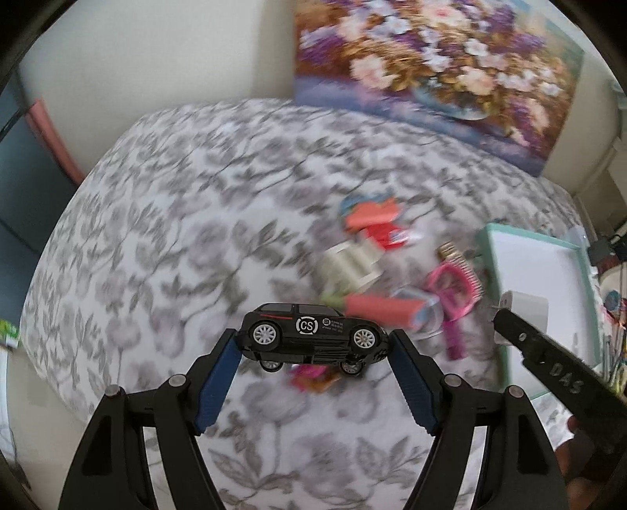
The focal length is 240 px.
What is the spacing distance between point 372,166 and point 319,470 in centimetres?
38.9

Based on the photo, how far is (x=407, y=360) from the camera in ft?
0.272

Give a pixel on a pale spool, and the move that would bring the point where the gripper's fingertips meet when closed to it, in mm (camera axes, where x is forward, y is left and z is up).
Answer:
(349, 267), offset (100, -36, 37)

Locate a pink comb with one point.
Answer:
[455, 290]

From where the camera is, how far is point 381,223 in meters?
0.269

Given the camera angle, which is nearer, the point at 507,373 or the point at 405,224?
the point at 507,373

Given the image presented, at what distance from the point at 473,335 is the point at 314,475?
0.748 ft

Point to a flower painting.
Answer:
(431, 67)

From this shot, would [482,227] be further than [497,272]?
Yes

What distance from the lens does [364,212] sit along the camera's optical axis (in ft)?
0.884

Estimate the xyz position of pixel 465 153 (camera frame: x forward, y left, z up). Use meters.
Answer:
(0.359, -0.297, 0.224)

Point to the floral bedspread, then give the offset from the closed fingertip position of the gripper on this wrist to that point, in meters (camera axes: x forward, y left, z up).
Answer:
(176, 235), offset (0.152, 0.181, 0.080)

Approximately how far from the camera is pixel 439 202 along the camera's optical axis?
0.990 ft

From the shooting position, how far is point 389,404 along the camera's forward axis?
19.9 centimetres

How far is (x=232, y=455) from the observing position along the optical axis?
0.176 m

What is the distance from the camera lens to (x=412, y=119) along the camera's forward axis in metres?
0.383

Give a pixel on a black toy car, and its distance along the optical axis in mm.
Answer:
(314, 334), 100 mm

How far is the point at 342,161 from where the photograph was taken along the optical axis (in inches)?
13.18

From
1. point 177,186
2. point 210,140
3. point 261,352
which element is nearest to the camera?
point 261,352

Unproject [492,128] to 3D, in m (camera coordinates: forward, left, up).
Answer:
(0.322, -0.367, 0.288)

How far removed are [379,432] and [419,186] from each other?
32.0 centimetres

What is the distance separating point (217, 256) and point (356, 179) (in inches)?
8.36
